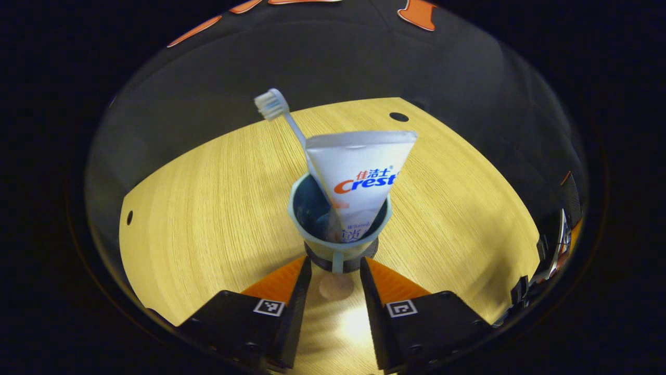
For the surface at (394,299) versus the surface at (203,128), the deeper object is the surface at (203,128).
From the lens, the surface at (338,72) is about 282 millimetres away.
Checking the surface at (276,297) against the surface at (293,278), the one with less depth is the surface at (276,297).
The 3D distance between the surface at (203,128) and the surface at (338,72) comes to 339 millimetres.
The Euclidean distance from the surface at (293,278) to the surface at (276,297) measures 25 millimetres.
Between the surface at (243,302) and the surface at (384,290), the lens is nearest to the surface at (243,302).
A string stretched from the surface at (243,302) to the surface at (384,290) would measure 75 millimetres.
